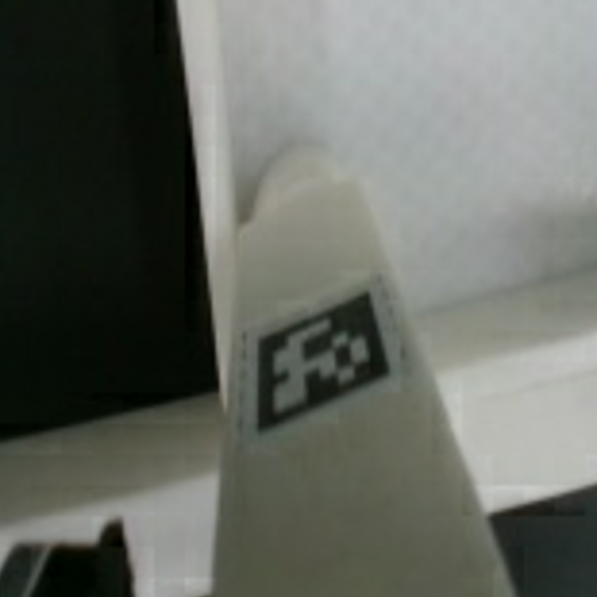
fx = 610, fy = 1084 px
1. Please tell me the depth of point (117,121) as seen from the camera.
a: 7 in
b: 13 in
a
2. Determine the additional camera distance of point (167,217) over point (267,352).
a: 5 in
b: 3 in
b
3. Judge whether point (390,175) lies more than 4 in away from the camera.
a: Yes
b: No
a
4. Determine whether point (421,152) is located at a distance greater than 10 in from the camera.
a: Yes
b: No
b
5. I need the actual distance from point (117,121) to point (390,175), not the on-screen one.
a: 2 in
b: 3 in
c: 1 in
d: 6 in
b
